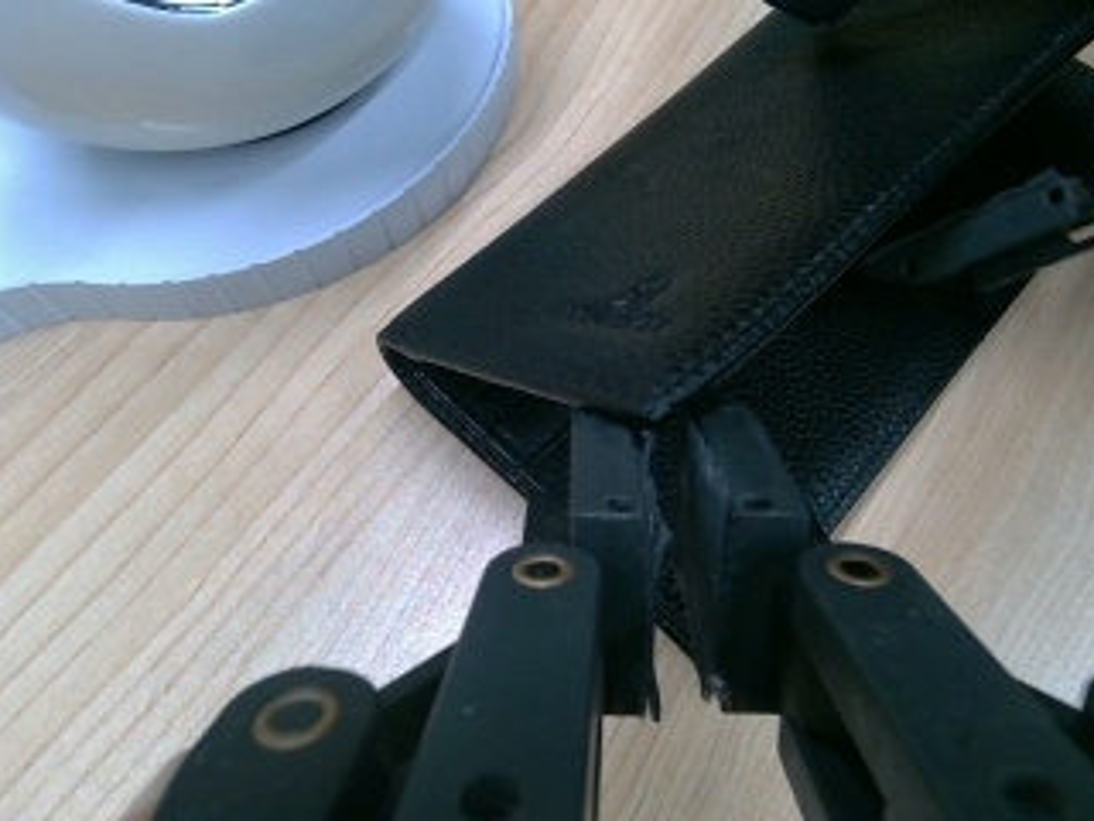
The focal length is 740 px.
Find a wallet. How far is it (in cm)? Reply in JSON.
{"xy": [664, 299], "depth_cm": 11.5}
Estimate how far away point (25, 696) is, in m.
0.145
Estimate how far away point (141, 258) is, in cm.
17.1
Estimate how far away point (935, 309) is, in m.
0.175
